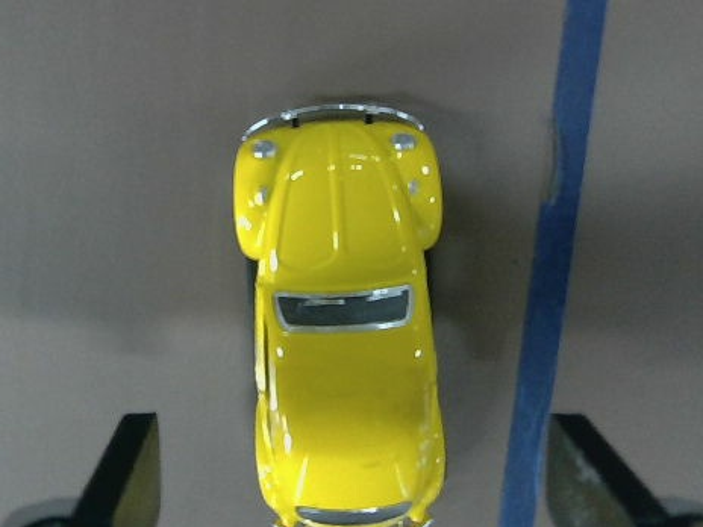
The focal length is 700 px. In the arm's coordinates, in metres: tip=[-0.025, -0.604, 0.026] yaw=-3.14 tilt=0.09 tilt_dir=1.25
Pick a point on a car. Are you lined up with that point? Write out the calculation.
Car: at (337, 180)
Spot straight below the gripper: (349, 435)
Error right in the picture ~ -0.003 m
Error up in the picture ~ 0.058 m
Picture right, in the arm's axes = (cos(yaw), sin(yaw)) = (cos(-3.14), sin(-3.14)) = (-1.000, -0.002)
Picture up, in the arm's axes = (-sin(yaw), cos(yaw)) = (0.002, -1.000)
Move = error right * picture right + error up * picture up = -0.003 * (-1.000, -0.002) + 0.058 * (0.002, -1.000) = (0.003, -0.058) m
Goal = tip + move = (-0.025, -0.604) + (0.003, -0.058) = (-0.022, -0.662) m
Distance to move = sqrt(0.003**2 + (-0.058)**2) = 0.058 m
Lined up (within 0.02 m)? 0.058 >= 0.02, so no
